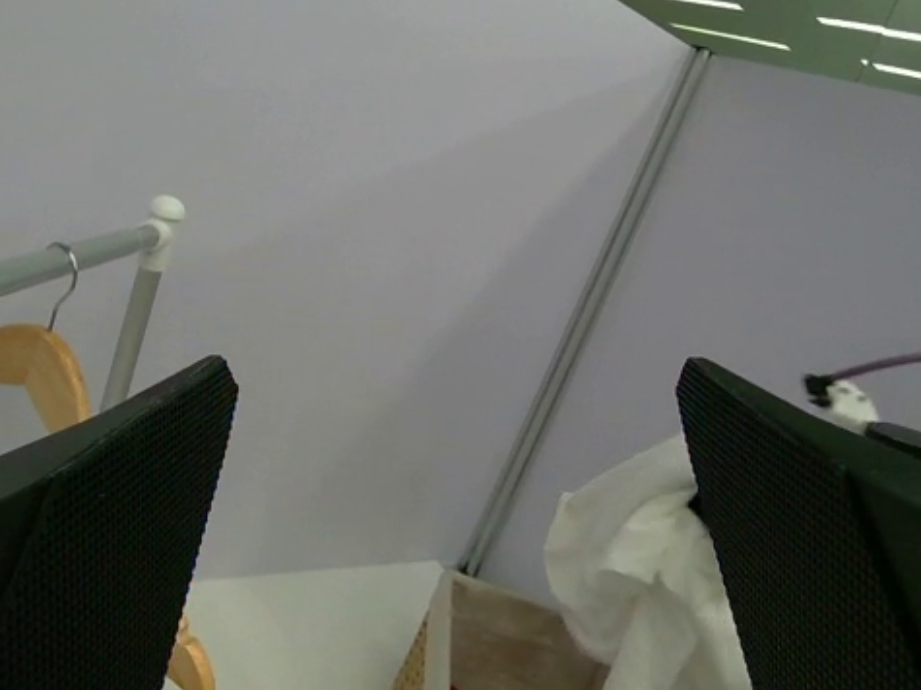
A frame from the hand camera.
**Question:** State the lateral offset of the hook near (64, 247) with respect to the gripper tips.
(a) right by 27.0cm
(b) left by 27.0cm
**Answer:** b

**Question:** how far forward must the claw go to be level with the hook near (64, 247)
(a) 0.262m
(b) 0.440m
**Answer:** a

